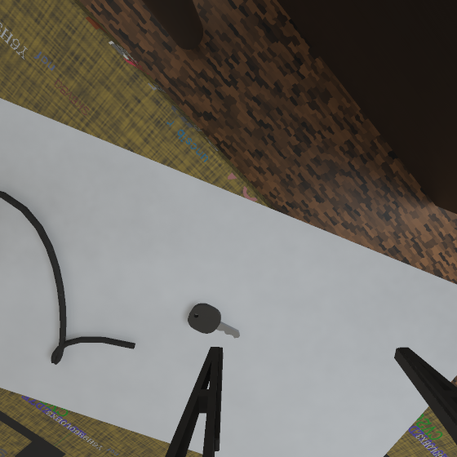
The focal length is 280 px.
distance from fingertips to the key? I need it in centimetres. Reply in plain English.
Distance from the fingertips to the key: 14.0 centimeters.

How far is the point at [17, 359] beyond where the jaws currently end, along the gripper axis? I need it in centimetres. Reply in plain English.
Moving straight along its axis, the tool tip reaches the level of the point at [17, 359] after 12.4 centimeters.

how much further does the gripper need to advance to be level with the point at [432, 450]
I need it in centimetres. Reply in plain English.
Looking down the gripper's axis, the fingertips are behind the point at [432, 450] by 10.9 centimeters.

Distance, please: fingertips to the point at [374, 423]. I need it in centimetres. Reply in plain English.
Distance from the claw tips to the point at [374, 423] is estimated at 24.2 centimeters.

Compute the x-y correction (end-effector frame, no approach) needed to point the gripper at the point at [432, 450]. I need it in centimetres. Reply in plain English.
In the plane perpendicular to the gripper's axis, the tool must move to align with the point at [432, 450] by 17.4 centimeters to the right and 21.9 centimeters down.

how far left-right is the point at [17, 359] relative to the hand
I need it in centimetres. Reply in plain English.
Centering the tool tip on the point at [17, 359] calls for a sideways translation of 24.1 centimeters to the left.

